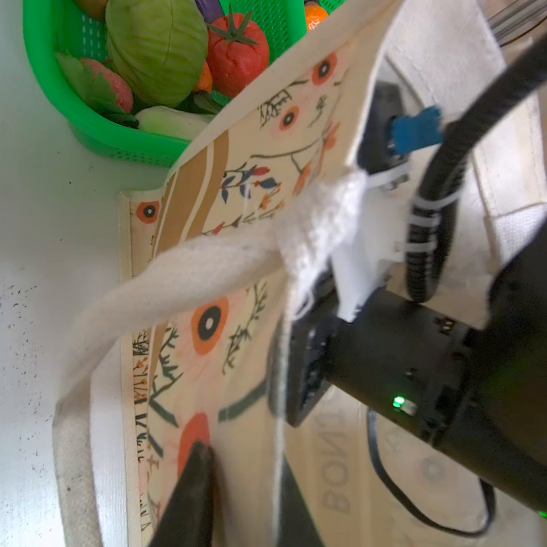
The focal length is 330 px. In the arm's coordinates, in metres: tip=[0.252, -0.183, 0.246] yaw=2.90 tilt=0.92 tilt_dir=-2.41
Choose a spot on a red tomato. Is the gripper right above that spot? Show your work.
Red tomato: pixel (237, 50)
Where the gripper would land: (168, 440)
Error right in the image ≈ 0.107 m
Error up in the image ≈ 0.326 m
Image right, in the arm's axes = (cos(yaw), sin(yaw)) = (cos(2.90), sin(2.90)) = (-0.971, 0.239)
Image up, in the arm's axes = (-sin(yaw), cos(yaw)) = (-0.239, -0.971)
Move = error right × image right + error up × image up = 0.107 × (-0.971, 0.239) + 0.326 × (-0.239, -0.971) = (-0.182, -0.291) m
Target = tip + move = (0.252, -0.183) + (-0.182, -0.291) = (0.070, -0.474) m
Length of the move = √((-0.182)² + (-0.291)²) = 0.343 m
Lined up (within 0.02 m)? 0.343 ≥ 0.02, so no
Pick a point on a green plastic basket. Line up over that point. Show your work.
Green plastic basket: pixel (51, 80)
Where the gripper would land: (168, 440)
Error right in the image ≈ -0.051 m
Error up in the image ≈ 0.198 m
Image right, in the arm's axes = (cos(yaw), sin(yaw)) = (cos(2.90), sin(2.90)) = (-0.971, 0.239)
Image up, in the arm's axes = (-sin(yaw), cos(yaw)) = (-0.239, -0.971)
Move = error right × image right + error up × image up = -0.051 × (-0.971, 0.239) + 0.198 × (-0.239, -0.971) = (0.002, -0.204) m
Target = tip + move = (0.252, -0.183) + (0.002, -0.204) = (0.254, -0.387) m
Length of the move = √(0.002² + (-0.204)²) = 0.204 m
Lined up already (within 0.02 m)? 0.204 ≥ 0.02, so no
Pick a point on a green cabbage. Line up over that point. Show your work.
Green cabbage: pixel (158, 40)
Where the gripper would land: (168, 440)
Error right in the image ≈ 0.018 m, after correcting for the viewing angle (in raw pixels, the point is left of the landing spot)
Error up in the image ≈ 0.270 m
Image right, in the arm's axes = (cos(yaw), sin(yaw)) = (cos(2.90), sin(2.90)) = (-0.971, 0.239)
Image up, in the arm's axes = (-sin(yaw), cos(yaw)) = (-0.239, -0.971)
Move = error right × image right + error up × image up = 0.018 × (-0.971, 0.239) + 0.270 × (-0.239, -0.971) = (-0.082, -0.258) m
Target = tip + move = (0.252, -0.183) + (-0.082, -0.258) = (0.170, -0.441) m
Length of the move = √((-0.082)² + (-0.258)²) = 0.271 m
Lined up already (within 0.02 m)? 0.271 ≥ 0.02, so no
